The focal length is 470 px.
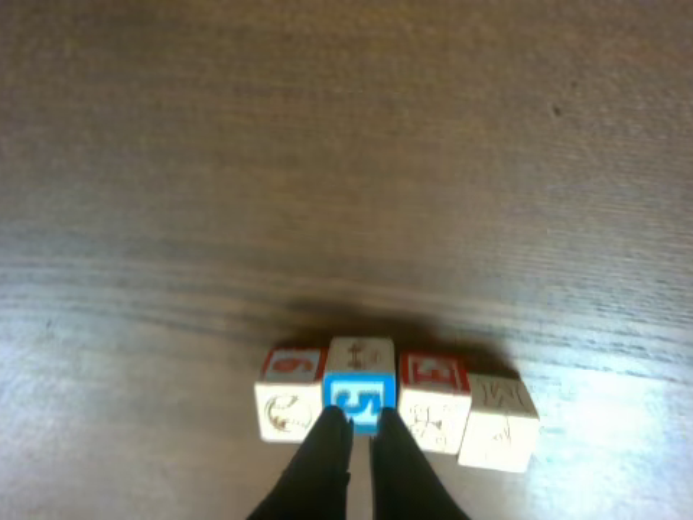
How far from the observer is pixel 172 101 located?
7.62 inches

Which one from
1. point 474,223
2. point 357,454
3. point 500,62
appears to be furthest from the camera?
point 357,454

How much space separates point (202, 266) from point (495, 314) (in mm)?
136

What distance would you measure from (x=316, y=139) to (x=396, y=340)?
0.10m

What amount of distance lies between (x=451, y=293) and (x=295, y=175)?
0.285 ft

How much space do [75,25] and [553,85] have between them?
19.0cm

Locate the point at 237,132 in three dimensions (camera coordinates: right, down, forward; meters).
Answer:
(-0.045, -0.053, 0.195)

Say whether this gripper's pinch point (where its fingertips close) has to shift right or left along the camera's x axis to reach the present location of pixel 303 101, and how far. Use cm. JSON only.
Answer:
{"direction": "left", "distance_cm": 1.9}

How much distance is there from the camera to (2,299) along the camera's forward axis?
23.1cm

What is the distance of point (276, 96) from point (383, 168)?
5.2cm

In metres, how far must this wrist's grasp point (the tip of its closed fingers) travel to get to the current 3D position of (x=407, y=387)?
0.11

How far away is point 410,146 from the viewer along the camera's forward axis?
19.2cm

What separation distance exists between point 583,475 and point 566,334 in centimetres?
8.5

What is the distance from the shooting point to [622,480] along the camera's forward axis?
0.24 m

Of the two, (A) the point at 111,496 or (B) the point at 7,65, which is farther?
(A) the point at 111,496

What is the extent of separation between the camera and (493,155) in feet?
0.62

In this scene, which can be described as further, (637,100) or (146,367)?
(146,367)

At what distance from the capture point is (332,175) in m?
0.20

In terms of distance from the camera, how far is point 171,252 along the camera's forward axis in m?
0.22

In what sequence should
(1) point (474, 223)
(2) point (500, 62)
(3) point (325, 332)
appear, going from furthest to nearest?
(3) point (325, 332) > (1) point (474, 223) > (2) point (500, 62)

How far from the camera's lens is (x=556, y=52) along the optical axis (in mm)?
176

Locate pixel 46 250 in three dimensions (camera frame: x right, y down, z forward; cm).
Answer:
(-14.0, -0.4, 22.1)

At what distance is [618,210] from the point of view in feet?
0.64

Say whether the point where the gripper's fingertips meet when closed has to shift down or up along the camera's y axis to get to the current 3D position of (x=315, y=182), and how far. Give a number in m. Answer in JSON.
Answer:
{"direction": "up", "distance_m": 0.067}

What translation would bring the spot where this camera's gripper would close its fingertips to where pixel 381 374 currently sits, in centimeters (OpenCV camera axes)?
(1.2, 1.3, 9.8)

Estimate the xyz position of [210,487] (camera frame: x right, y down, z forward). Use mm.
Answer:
(-76, 127, 262)

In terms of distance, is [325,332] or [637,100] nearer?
[637,100]
